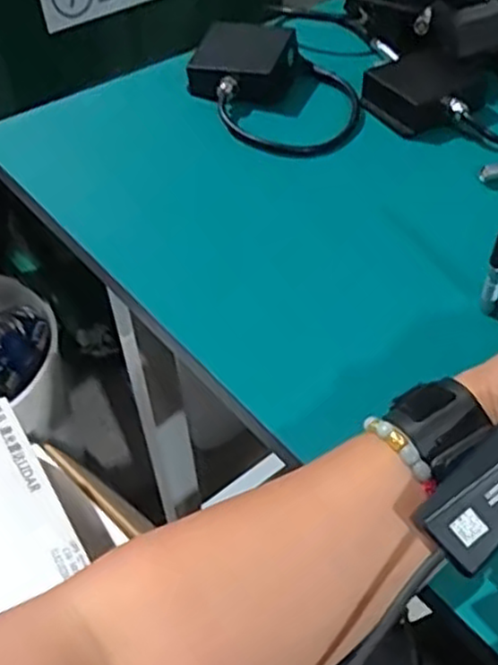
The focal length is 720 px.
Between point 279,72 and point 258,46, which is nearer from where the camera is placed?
point 279,72

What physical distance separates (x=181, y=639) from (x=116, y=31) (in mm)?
911

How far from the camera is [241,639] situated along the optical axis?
255 mm

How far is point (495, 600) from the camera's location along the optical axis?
0.999 ft

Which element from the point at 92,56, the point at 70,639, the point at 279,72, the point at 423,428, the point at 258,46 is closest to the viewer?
the point at 70,639

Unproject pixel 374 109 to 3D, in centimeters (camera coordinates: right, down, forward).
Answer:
(9.8, -17.1, 56.0)

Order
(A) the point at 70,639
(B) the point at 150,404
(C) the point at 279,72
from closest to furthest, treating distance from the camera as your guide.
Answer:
(A) the point at 70,639 → (C) the point at 279,72 → (B) the point at 150,404

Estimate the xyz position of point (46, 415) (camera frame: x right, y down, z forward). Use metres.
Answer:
(-0.277, 0.116, 1.007)

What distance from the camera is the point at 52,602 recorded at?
0.26 metres

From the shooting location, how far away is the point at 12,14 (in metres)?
0.90

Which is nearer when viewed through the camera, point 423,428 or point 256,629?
point 256,629

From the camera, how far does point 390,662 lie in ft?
1.55

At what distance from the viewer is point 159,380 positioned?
75.9 cm

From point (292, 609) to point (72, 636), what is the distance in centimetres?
7.9

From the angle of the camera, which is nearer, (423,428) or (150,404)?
(423,428)

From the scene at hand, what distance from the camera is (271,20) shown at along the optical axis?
0.65 metres

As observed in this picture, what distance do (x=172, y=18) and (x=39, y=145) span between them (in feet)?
1.81

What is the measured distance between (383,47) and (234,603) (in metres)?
0.51

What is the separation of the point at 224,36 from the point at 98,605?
494mm

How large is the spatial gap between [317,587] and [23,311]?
0.87 meters

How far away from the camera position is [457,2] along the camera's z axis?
64.0cm

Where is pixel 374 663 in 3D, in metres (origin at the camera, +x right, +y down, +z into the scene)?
(0.086, 0.227, 0.470)

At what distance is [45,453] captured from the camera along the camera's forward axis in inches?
36.60
